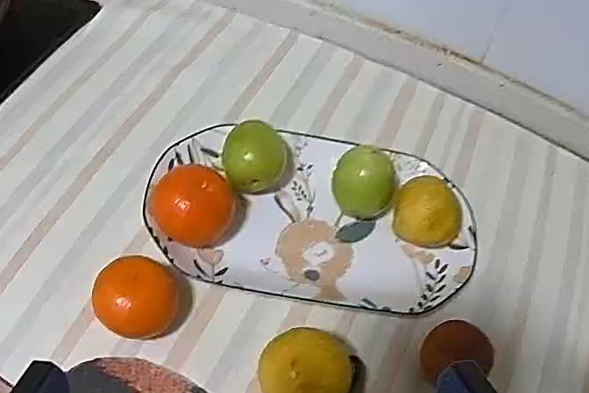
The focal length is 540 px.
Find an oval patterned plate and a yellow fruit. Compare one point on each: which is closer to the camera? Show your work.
Oval patterned plate: pixel (292, 245), depth ~ 43.1 cm
Yellow fruit: pixel (307, 372), depth ~ 32.8 cm
Comparison: 32.8 < 43.1
Closer to the camera: yellow fruit
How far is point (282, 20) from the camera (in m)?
0.580
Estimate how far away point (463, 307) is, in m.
0.415
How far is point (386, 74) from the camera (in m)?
0.557
